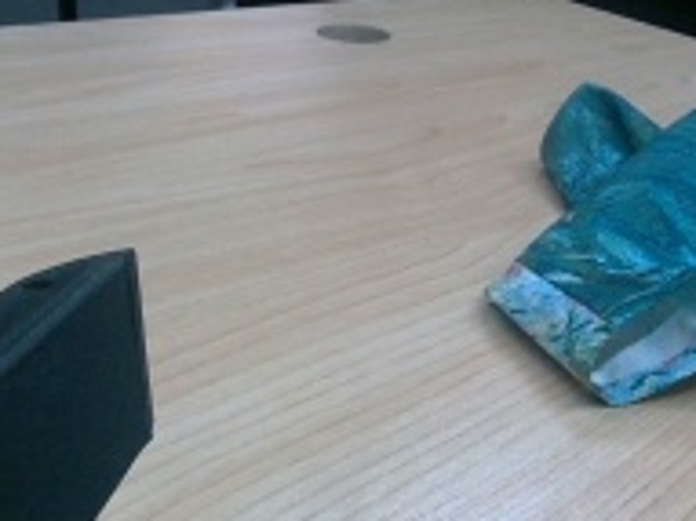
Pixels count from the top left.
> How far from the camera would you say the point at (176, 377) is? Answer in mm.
211 millimeters
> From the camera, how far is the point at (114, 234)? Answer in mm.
275 millimeters
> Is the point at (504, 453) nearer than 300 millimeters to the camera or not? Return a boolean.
true
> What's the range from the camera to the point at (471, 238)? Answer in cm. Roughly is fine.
28 centimeters
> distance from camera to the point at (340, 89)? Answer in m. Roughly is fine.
0.42 meters
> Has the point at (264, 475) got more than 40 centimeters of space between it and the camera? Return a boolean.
false
